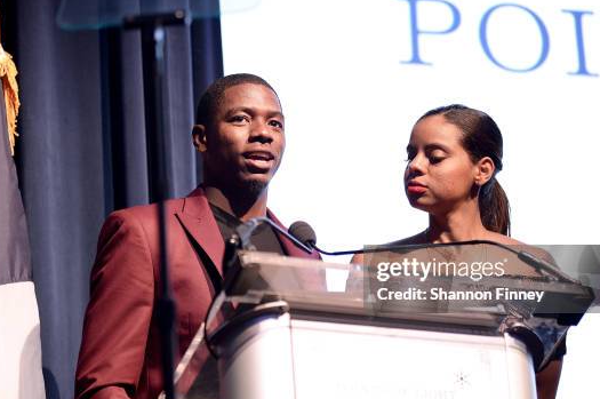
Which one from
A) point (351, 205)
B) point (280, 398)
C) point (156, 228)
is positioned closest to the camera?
point (280, 398)

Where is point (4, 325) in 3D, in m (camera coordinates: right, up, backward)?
(-0.85, -0.36, -6.49)

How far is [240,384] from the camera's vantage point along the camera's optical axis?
11.9 ft

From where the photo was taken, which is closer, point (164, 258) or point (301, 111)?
point (164, 258)

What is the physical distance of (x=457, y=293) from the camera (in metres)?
3.92

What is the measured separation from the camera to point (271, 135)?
19.3ft

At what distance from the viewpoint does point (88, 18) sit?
445 cm

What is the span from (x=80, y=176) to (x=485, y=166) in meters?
1.90

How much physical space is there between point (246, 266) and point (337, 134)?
334 centimetres

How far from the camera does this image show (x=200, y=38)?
7.76 metres

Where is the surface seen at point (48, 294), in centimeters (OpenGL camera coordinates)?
(-78, -29, -699)

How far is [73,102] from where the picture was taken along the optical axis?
736 centimetres

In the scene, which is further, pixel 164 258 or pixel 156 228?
pixel 156 228

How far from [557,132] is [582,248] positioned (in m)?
0.47

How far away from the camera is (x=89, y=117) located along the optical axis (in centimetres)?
737

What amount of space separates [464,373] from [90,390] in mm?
1348

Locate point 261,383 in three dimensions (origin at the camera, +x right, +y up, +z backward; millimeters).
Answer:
(-61, -290, -3572)

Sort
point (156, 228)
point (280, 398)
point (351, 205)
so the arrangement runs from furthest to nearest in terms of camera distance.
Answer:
point (351, 205), point (156, 228), point (280, 398)

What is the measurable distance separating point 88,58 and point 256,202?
5.54ft

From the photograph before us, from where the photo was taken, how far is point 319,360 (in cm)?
364

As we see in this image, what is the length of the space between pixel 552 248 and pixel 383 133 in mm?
629

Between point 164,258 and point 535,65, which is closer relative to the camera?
point 164,258

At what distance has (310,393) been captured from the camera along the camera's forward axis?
360cm
